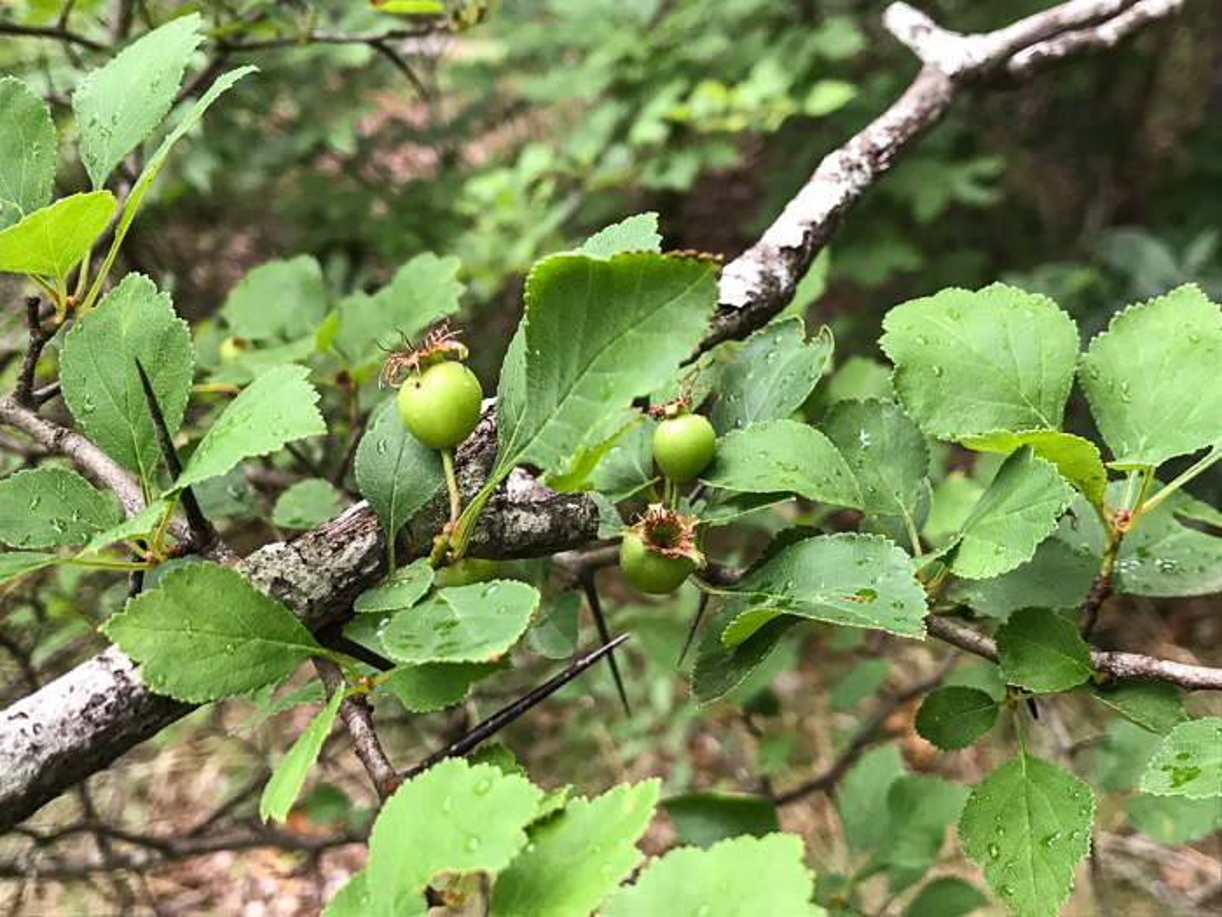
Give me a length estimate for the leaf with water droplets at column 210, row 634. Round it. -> About 3 cm
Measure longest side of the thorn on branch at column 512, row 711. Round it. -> About 4 cm
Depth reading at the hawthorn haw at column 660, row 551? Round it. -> About 17 cm
